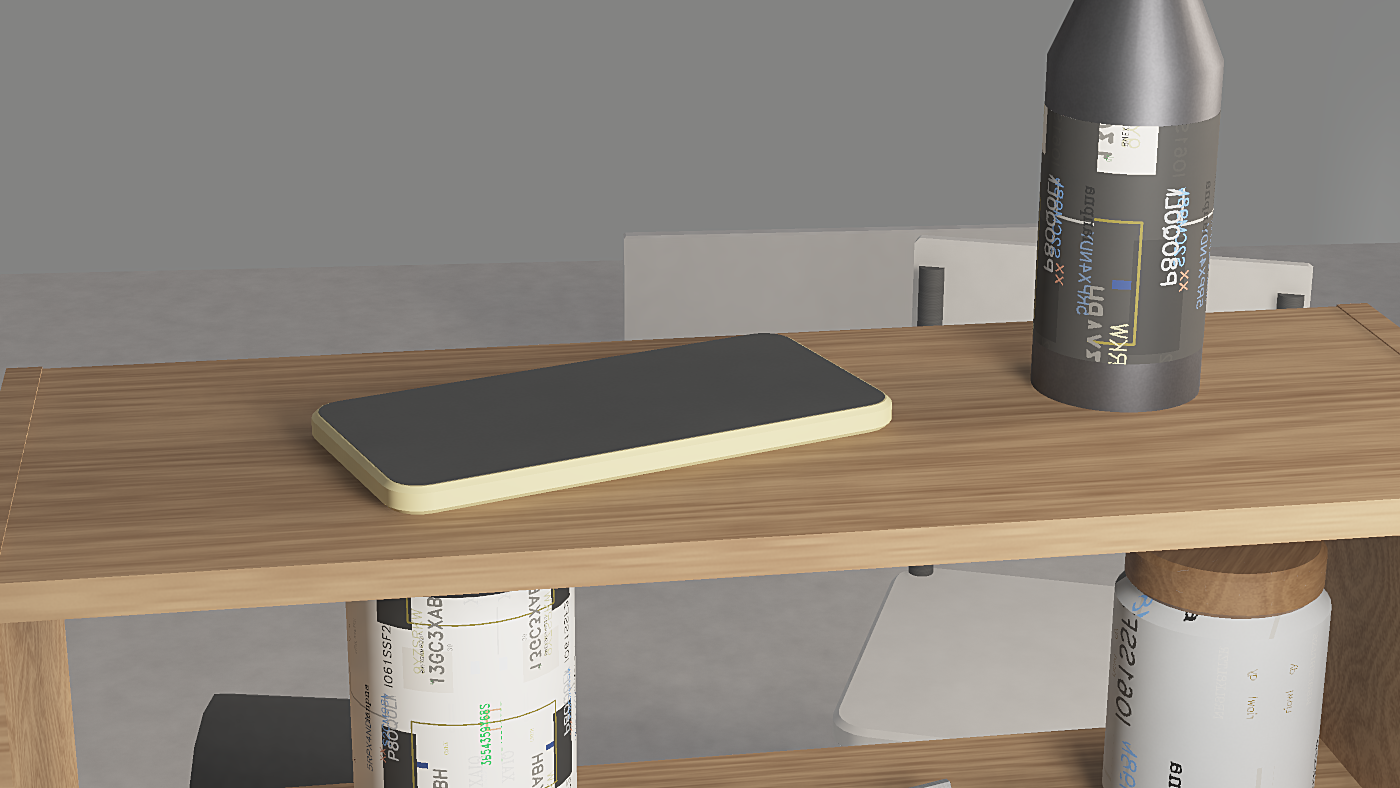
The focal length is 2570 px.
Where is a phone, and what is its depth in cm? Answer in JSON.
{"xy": [594, 421], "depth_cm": 72.4}
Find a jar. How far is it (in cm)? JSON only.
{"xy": [1217, 667], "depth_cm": 78.9}
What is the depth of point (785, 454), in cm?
72.3
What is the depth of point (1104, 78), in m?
0.73
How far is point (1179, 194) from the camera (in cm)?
73.7
